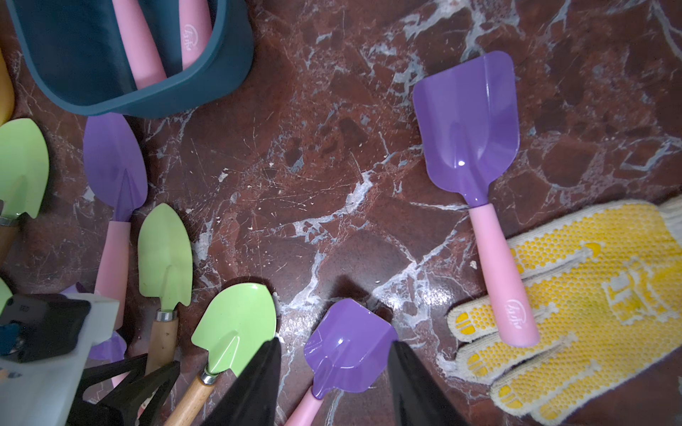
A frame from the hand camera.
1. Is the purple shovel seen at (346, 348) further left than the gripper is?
no
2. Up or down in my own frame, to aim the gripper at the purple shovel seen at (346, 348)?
To aim directly at the purple shovel seen at (346, 348), the end effector must shift, in its own frame, down.
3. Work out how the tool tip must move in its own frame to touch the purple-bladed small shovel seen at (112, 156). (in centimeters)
It's 22.5 centimetres to the left, 2.9 centimetres up and 17.6 centimetres forward in the gripper's frame.
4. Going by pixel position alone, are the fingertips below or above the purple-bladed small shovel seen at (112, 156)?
The fingertips appear below the purple-bladed small shovel seen at (112, 156) in the picture.
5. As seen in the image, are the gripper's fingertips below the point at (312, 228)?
Yes.
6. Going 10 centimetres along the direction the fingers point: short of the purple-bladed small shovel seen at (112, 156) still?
yes
